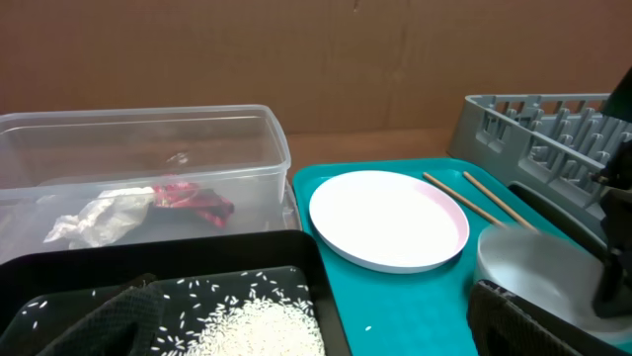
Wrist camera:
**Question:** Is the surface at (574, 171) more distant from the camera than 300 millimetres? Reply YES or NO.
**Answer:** YES

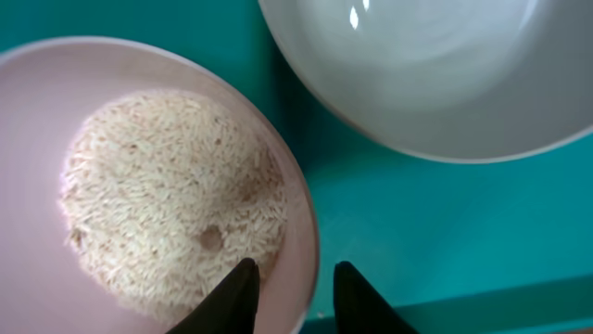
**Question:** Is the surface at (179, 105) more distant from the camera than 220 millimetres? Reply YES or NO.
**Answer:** NO

